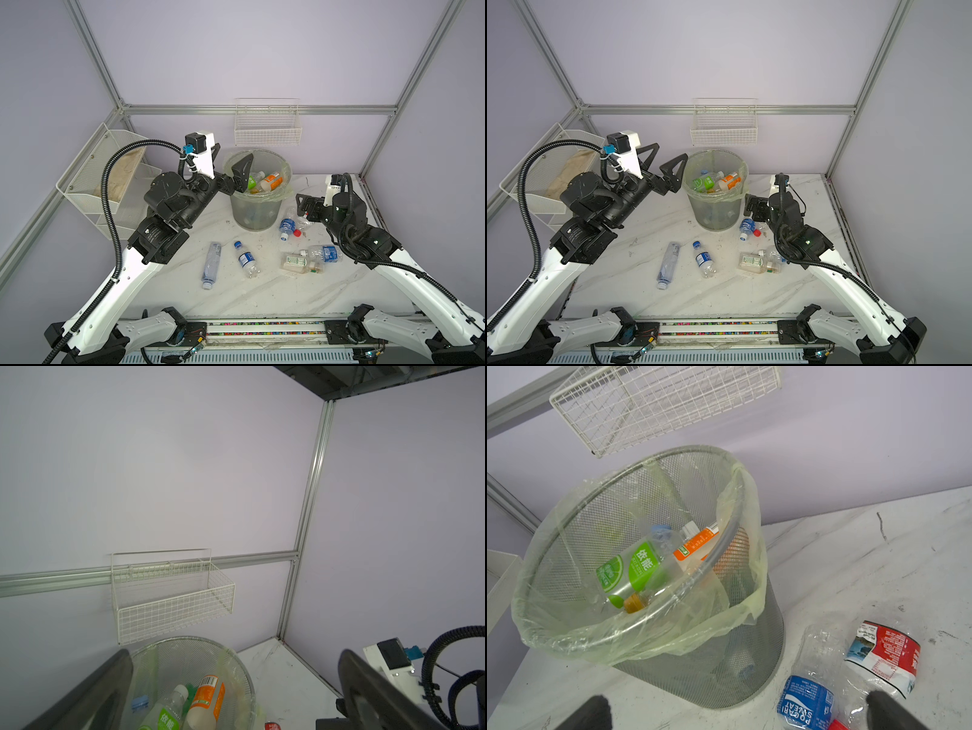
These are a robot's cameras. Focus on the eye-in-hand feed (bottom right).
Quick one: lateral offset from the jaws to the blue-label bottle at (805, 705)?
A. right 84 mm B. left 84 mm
A. right 84 mm
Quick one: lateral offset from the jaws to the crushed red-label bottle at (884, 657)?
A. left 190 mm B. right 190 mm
B. right 190 mm
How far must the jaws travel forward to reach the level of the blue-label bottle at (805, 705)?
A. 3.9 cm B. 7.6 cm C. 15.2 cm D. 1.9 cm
C. 15.2 cm
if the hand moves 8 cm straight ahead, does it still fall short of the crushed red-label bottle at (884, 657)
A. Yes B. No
A. Yes
